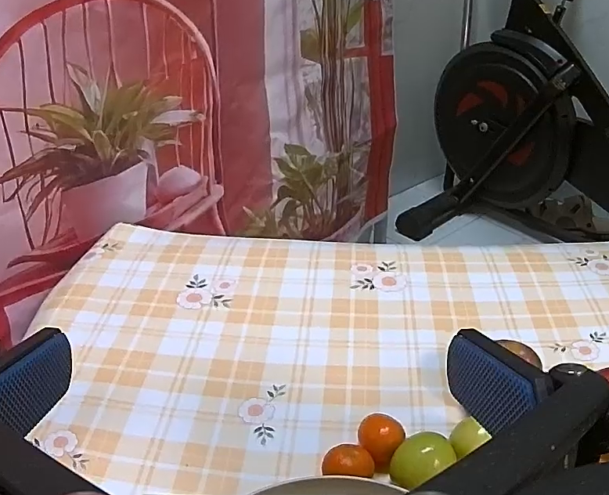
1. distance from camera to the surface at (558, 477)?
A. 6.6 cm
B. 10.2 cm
A
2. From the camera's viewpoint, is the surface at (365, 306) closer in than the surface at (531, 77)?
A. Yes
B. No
A
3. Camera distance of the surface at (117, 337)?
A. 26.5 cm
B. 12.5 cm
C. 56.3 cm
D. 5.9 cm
C
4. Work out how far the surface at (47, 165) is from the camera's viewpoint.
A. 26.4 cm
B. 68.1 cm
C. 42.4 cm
B
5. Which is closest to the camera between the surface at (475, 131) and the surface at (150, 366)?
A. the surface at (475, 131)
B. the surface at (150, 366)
B
